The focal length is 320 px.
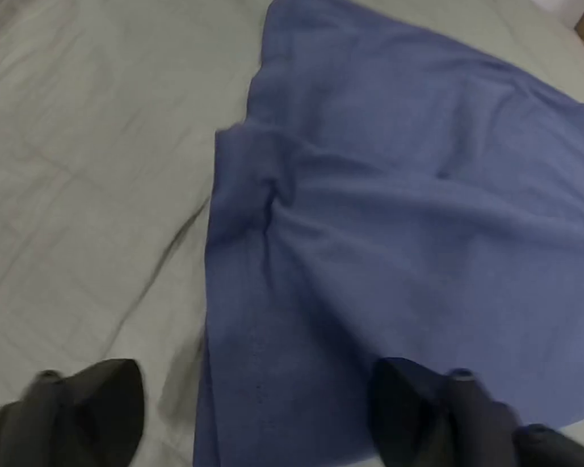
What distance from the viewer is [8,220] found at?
0.421 feet

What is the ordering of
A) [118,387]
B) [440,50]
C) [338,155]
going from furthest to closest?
[440,50], [338,155], [118,387]

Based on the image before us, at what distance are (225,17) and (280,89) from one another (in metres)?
0.113

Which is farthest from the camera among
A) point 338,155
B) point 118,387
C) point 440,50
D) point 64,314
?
point 440,50

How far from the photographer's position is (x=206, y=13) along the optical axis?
235 millimetres

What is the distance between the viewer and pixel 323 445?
117mm

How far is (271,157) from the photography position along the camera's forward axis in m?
0.167

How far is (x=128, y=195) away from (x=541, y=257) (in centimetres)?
25.7

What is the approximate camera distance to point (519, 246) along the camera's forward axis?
17.7cm

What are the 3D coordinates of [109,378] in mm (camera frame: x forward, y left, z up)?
(82, 54, -46)

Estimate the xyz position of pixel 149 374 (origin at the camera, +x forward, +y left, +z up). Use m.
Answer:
(0.114, 0.056, -0.058)

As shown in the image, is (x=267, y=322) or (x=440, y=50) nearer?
(x=267, y=322)

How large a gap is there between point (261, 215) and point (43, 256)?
11.2cm

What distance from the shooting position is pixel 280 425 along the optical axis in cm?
11.6

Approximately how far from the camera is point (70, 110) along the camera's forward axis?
0.547 feet

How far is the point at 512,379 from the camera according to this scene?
148 millimetres

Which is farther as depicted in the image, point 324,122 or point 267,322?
point 324,122

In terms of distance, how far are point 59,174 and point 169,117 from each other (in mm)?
74

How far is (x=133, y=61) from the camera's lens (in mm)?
195

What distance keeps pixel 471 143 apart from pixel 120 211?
0.774 ft

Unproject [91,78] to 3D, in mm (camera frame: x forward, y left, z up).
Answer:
(182, 141, 111)

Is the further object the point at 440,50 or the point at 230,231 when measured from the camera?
the point at 440,50

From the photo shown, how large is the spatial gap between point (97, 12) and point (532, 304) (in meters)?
0.428
